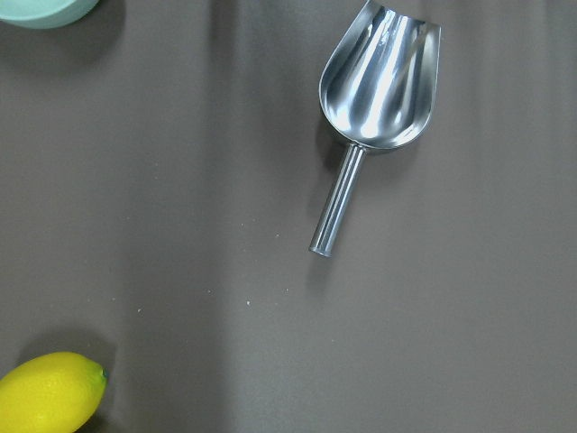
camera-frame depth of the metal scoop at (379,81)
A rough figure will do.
37 cm
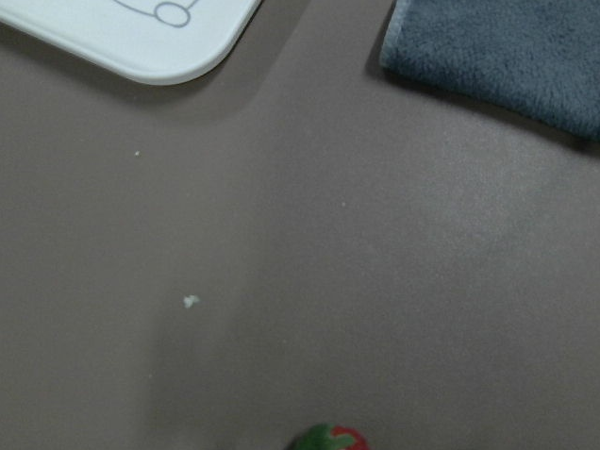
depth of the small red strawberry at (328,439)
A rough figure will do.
15 cm
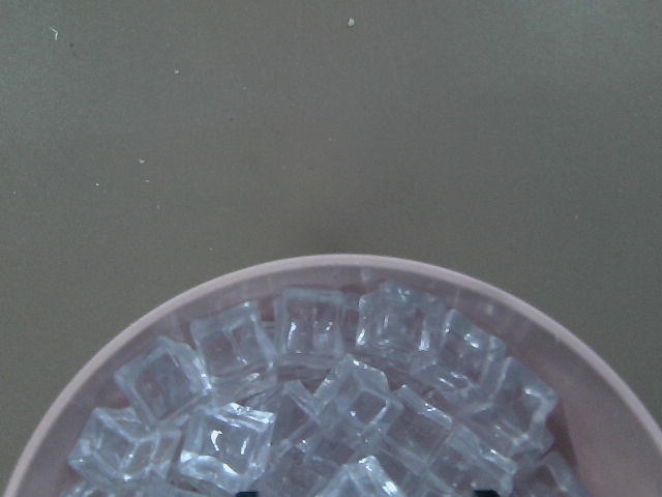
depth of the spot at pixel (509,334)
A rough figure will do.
16 cm
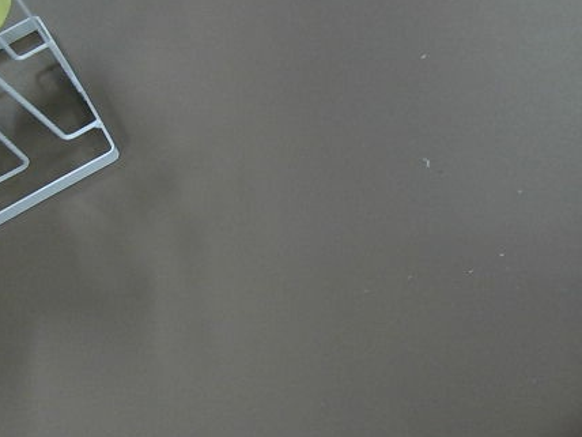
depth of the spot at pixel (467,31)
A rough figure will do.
49 cm
